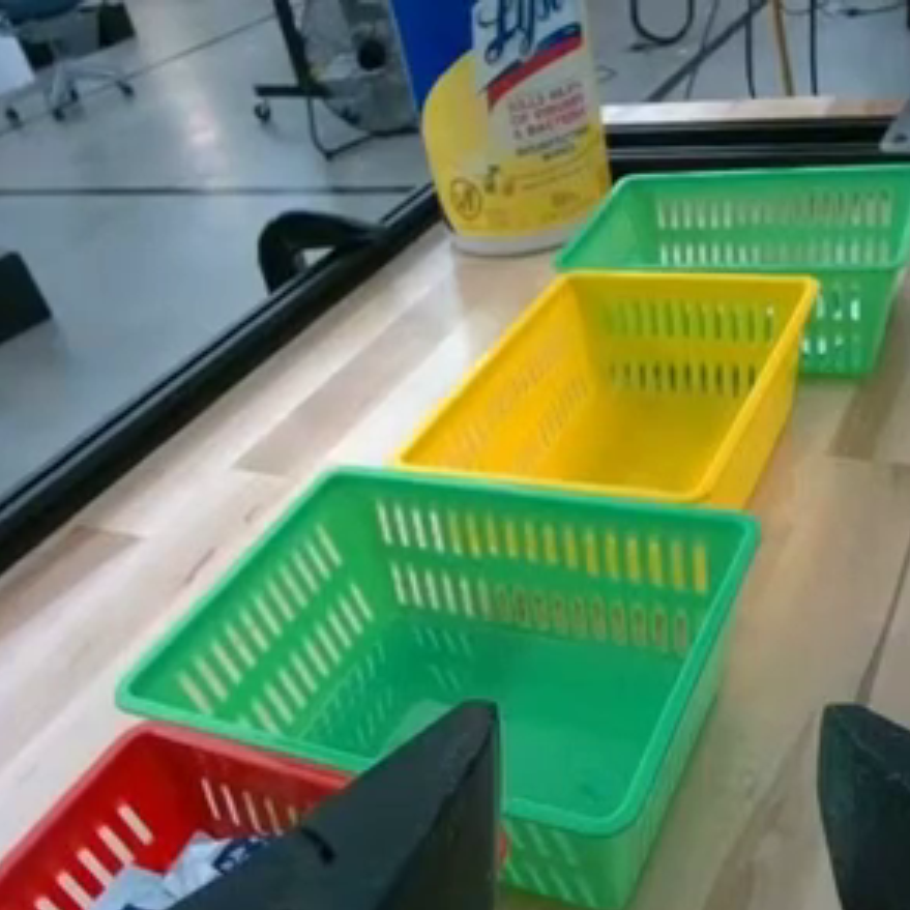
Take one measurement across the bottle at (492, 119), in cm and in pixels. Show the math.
Actual size ≈ 10.1 cm
Edges: (423, 134), (596, 98)
Size in pixels = √((596 − 423)² + (134 − 98)²) = 177 px
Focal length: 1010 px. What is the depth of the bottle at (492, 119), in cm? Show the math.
Depth = focal length × actual size / size in pixels = 1010 × 10.1 / 177 = 57.6 cm
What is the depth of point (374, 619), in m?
0.352
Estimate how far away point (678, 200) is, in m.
0.512
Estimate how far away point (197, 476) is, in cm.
46.7
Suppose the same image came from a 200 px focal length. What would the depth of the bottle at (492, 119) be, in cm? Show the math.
Depth = focal length × actual size / size in pixels = 200 × 10.1 / 177 = 11.4 cm
